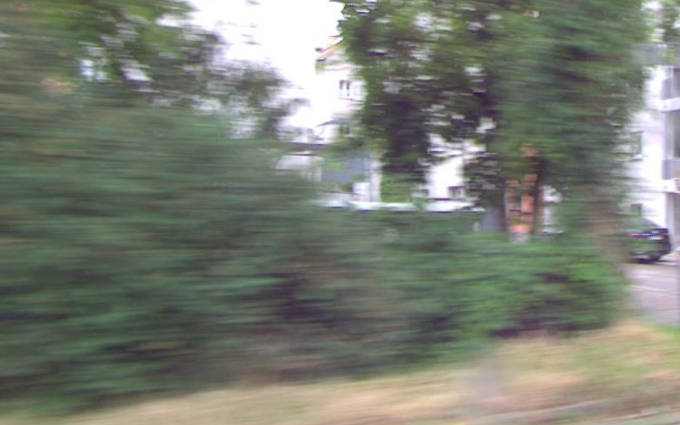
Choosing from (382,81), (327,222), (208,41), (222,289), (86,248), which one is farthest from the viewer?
(382,81)

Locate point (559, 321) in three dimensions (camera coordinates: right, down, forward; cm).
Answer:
(178, 86, 682)

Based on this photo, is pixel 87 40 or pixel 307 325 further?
pixel 87 40

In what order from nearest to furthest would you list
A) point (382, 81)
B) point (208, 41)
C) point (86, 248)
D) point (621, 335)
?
1. point (86, 248)
2. point (621, 335)
3. point (208, 41)
4. point (382, 81)

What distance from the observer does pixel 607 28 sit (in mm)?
6705

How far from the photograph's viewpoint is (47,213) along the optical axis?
503 centimetres

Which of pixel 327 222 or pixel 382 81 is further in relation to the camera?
pixel 382 81

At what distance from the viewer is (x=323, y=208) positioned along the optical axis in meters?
5.85

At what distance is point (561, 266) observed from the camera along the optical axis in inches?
264

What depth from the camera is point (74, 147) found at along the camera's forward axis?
534cm

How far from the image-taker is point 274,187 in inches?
222

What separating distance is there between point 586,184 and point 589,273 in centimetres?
71

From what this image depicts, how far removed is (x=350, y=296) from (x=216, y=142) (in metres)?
1.30

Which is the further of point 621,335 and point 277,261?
point 621,335

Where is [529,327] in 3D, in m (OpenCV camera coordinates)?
(1.48, 0.87, 6.62)

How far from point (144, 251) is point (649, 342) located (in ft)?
12.2

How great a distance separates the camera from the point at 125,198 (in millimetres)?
5199

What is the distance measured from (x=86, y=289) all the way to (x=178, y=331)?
2.20ft

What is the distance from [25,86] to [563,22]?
4000 mm

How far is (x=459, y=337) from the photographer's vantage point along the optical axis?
6.40 m

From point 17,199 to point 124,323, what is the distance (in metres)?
0.92

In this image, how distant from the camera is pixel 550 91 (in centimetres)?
704

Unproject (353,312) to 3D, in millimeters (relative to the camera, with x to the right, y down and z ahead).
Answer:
(107, 669, 6073)
